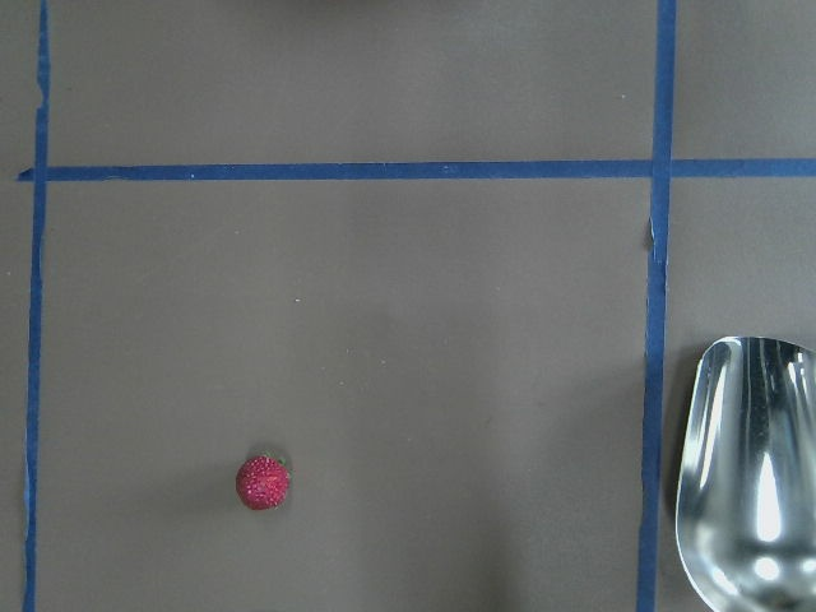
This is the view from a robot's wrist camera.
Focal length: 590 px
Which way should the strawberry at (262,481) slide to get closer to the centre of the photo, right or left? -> right
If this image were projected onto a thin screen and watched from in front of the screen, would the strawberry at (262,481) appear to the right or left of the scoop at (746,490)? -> left
